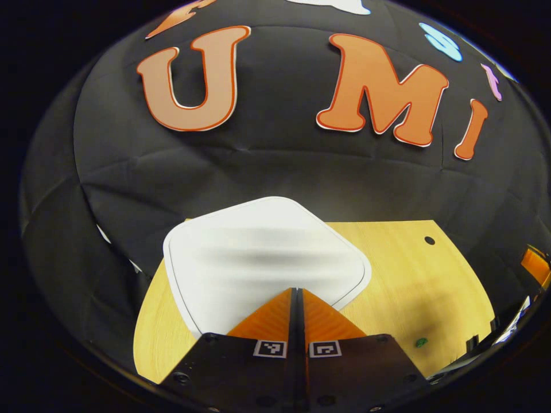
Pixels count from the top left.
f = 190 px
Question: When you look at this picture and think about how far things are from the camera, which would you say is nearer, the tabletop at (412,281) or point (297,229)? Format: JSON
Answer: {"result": "point (297,229)"}

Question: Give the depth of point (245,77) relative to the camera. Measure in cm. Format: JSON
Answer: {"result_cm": 29.4}

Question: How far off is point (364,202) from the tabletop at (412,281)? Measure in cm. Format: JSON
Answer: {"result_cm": 34.1}

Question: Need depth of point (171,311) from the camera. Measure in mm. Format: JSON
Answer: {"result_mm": 361}

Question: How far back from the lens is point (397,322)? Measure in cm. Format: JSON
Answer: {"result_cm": 30.5}

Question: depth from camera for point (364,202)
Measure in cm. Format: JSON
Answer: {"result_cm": 53.9}

